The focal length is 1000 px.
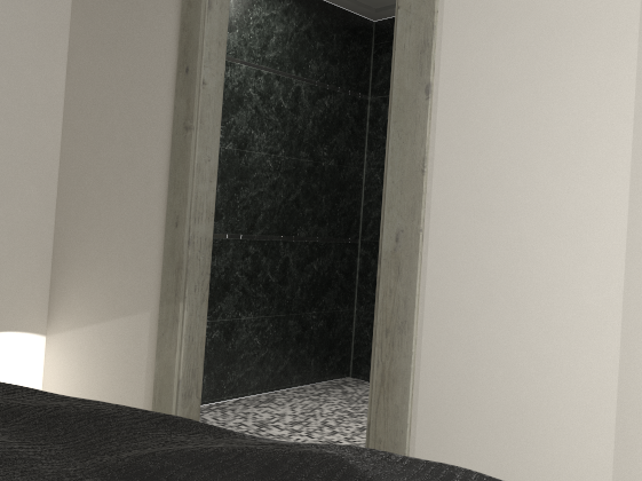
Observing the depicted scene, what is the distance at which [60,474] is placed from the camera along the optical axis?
163cm

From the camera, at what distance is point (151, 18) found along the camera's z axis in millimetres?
4848

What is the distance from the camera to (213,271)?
21.1ft

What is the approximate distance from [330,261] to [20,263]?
111 inches

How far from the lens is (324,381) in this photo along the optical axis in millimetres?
7579

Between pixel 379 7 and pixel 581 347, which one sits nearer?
pixel 581 347

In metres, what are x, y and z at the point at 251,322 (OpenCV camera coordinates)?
(-0.46, 0.54, 6.78)

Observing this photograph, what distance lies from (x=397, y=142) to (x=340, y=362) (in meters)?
4.20

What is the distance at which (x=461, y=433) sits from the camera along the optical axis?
11.7 ft

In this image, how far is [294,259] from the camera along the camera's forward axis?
23.4 feet

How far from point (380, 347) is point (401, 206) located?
54cm

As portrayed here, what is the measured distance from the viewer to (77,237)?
17.0 feet

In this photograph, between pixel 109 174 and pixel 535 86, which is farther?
pixel 109 174

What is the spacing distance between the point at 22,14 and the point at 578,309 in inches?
126

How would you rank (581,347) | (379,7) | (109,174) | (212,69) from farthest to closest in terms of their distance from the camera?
1. (379,7)
2. (109,174)
3. (212,69)
4. (581,347)

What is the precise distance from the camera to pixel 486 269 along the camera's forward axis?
3.53 metres

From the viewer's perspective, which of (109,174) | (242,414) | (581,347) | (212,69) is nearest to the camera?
(581,347)

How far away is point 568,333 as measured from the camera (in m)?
3.36

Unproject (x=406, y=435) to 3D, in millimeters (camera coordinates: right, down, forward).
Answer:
(317, 714, 3688)

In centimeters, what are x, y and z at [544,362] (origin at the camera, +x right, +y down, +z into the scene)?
(77, 42, 341)

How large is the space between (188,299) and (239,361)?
7.14 feet

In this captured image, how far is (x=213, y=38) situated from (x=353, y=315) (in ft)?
12.0

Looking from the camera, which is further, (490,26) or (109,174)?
(109,174)
